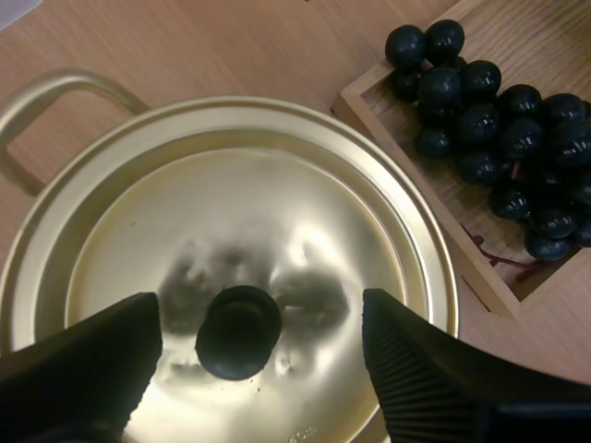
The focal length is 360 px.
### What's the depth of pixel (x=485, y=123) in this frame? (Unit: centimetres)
17.2 centimetres.

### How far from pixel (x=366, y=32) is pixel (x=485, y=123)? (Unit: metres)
0.095 metres.

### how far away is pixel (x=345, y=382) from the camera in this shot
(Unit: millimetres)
140 millimetres.

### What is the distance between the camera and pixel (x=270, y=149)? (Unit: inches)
5.6 inches.

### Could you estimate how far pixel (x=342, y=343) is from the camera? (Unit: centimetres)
13.9 centimetres.

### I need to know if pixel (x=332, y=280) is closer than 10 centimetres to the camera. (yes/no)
No.

